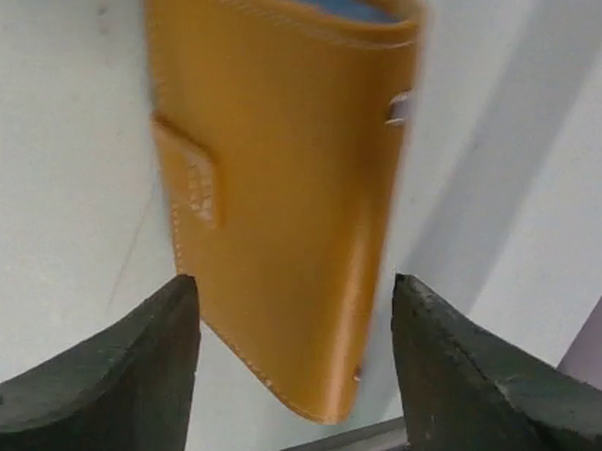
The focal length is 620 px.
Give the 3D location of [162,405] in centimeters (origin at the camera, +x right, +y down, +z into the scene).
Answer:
(-2.6, 3.4, 11.8)

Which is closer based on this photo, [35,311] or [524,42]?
[35,311]

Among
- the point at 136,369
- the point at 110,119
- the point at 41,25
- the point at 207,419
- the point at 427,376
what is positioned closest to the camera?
the point at 136,369

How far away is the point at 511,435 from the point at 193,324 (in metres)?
0.09

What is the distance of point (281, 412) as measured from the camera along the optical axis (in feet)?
0.97

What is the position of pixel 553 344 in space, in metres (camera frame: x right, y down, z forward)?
(0.199, 0.094, 0.490)

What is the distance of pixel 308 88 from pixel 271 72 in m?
0.01

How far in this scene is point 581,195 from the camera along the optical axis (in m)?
0.38

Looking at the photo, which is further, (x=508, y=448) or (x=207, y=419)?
(x=207, y=419)

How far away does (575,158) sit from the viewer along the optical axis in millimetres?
347

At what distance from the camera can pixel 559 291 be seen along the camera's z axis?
1.432 feet

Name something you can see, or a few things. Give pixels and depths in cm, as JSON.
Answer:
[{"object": "card holder", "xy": [272, 174], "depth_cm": 13.7}]

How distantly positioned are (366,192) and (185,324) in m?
0.05

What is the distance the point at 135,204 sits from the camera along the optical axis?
7.30 inches

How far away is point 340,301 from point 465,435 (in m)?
0.05

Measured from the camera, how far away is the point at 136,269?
198 mm

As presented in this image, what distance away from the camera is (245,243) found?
15.6cm

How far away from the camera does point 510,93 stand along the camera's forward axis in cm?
27.4
